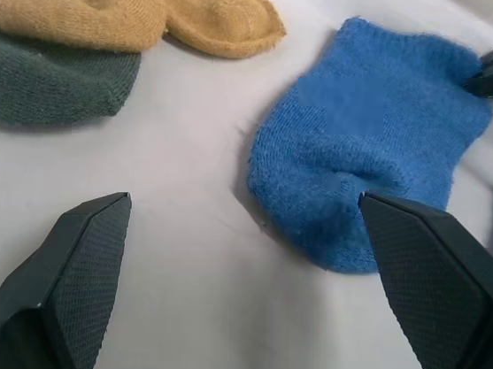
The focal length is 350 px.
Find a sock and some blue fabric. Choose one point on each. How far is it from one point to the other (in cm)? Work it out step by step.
Sock: pixel (219, 15), depth: about 15.7 cm
Blue fabric: pixel (381, 117), depth: about 15.5 cm
Difference across the image: about 8.6 cm
Depth difference = 15.7 - 15.5 = 0.2 cm
Total distance = sqrt(difference across the image^2 + depth difference^2) = sqrt(8.6^2 + 0.2^2) = 8.6 cm
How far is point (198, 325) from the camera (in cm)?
9.0
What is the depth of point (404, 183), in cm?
12.9
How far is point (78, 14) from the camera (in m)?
0.115
